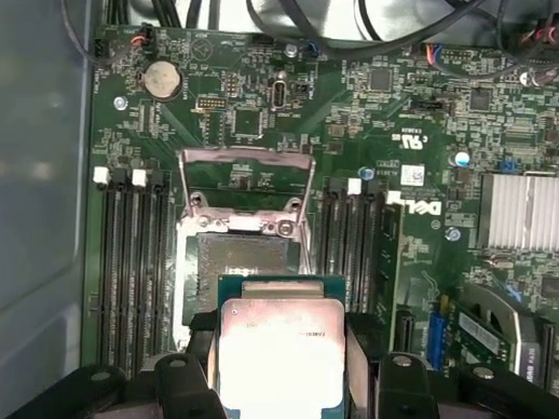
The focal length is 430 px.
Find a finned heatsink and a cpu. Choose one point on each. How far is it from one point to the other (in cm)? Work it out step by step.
Finned heatsink: pixel (527, 212), depth ~ 23.6 cm
Cpu: pixel (281, 350), depth ~ 14.1 cm
Gap across the image ~ 14.7 cm
Depth gap = 23.6 - 14.1 = 9.5 cm
Distance = sqrt(gap across the image**2 + depth gap**2) = sqrt(14.7**2 + 9.5**2) = 17.5 cm
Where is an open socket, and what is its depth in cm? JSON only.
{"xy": [237, 264], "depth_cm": 24.3}
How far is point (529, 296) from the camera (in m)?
0.250
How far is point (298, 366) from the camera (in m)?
0.142
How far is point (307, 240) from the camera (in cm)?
24.4
